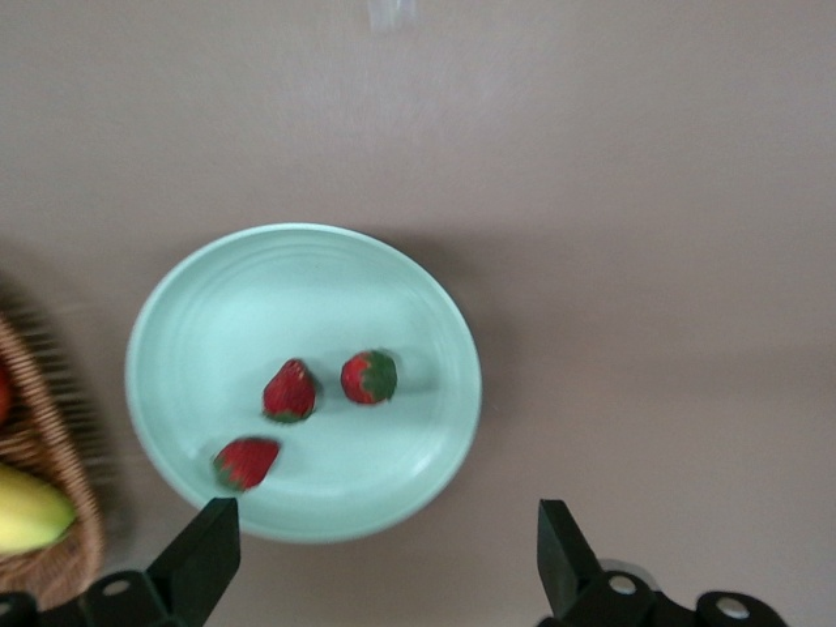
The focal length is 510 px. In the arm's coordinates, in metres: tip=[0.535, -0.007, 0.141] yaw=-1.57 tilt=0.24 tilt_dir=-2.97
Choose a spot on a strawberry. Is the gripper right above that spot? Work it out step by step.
Strawberry: at (370, 375)
Where the gripper would land: (393, 344)
Error right in the picture: about -0.013 m
Error up in the picture: about -0.008 m
Picture right, in the arm's axes = (cos(yaw), sin(yaw)) = (cos(-1.57), sin(-1.57)) = (0.001, -1.000)
Picture up, in the arm's axes = (-sin(yaw), cos(yaw)) = (1.000, 0.001)
Move = error right * picture right + error up * picture up = -0.013 * (0.001, -1.000) + (-0.008) * (1.000, 0.001) = (-0.008, 0.013) m
Target = tip + move = (0.535, -0.007) + (-0.008, 0.013) = (0.527, 0.006) m
Length of the move = sqrt((-0.008)^2 + 0.013^2) = 0.015 m
Lined up (within 0.02 m)? 0.015 < 0.02, so yes
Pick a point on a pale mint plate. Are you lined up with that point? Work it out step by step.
Pale mint plate: at (271, 294)
Where the gripper would land: (393, 344)
Error right in the picture: about -0.069 m
Error up in the picture: about 0.032 m
Picture right, in the arm's axes = (cos(yaw), sin(yaw)) = (cos(-1.57), sin(-1.57)) = (0.001, -1.000)
Picture up, in the arm's axes = (-sin(yaw), cos(yaw)) = (1.000, 0.001)
Move = error right * picture right + error up * picture up = -0.069 * (0.001, -1.000) + 0.032 * (1.000, 0.001) = (0.032, 0.069) m
Target = tip + move = (0.535, -0.007) + (0.032, 0.069) = (0.567, 0.062) m
Length of the move = sqrt(0.032^2 + 0.069^2) = 0.076 m
Lined up (within 0.02 m)? 0.076 >= 0.02, so no
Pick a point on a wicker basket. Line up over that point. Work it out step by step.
Wicker basket: at (35, 443)
Where the gripper would land: (393, 344)
Error right in the picture: about -0.216 m
Error up in the picture: about -0.053 m
Picture right, in the arm's axes = (cos(yaw), sin(yaw)) = (cos(-1.57), sin(-1.57)) = (0.001, -1.000)
Picture up, in the arm's axes = (-sin(yaw), cos(yaw)) = (1.000, 0.001)
Move = error right * picture right + error up * picture up = -0.216 * (0.001, -1.000) + (-0.053) * (1.000, 0.001) = (-0.053, 0.216) m
Target = tip + move = (0.535, -0.007) + (-0.053, 0.216) = (0.482, 0.209) m
Length of the move = sqrt((-0.053)^2 + 0.216^2) = 0.222 m
Lined up to begin with (within 0.02 m)? 0.222 >= 0.02, so no
